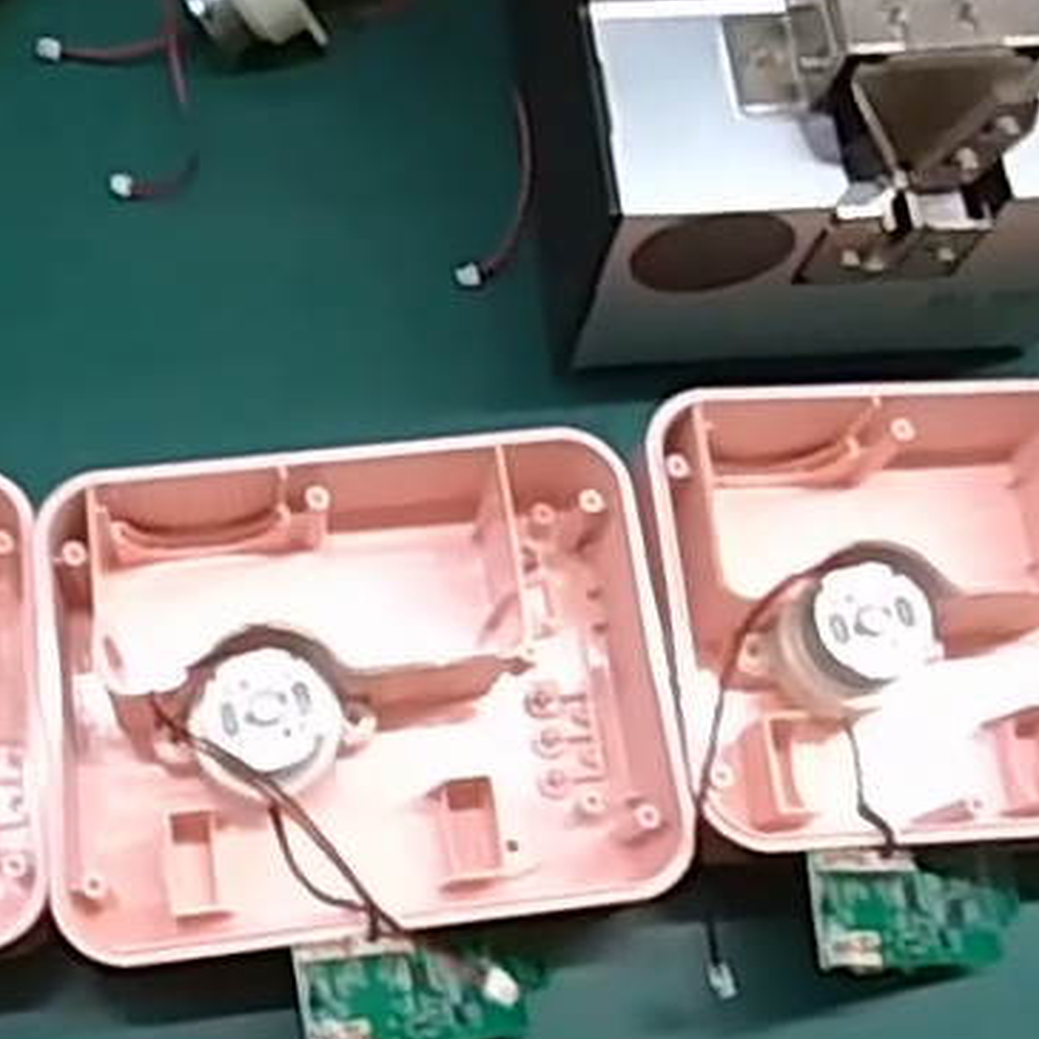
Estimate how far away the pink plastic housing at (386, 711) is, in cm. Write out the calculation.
Edges: (42, 690), (671, 690)
Physical size ≈ 13.6 cm
Size in the image = 671 − 42 = 629 px
Focal length ≈ 1600 px
Depth = focal length × physical size ÷ size in the image = 1600 × 13.6 ÷ 629 = 34.6 cm
